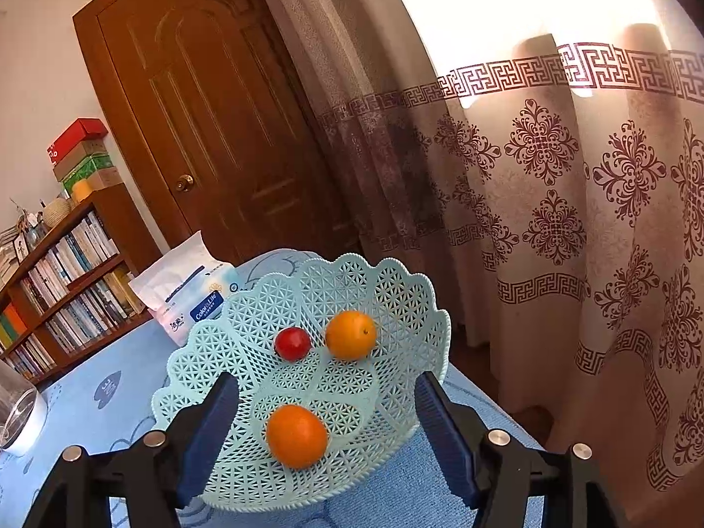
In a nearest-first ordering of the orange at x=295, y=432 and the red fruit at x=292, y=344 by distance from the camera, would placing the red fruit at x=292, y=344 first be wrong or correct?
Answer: wrong
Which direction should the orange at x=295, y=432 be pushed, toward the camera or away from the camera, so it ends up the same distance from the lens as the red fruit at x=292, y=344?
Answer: away from the camera
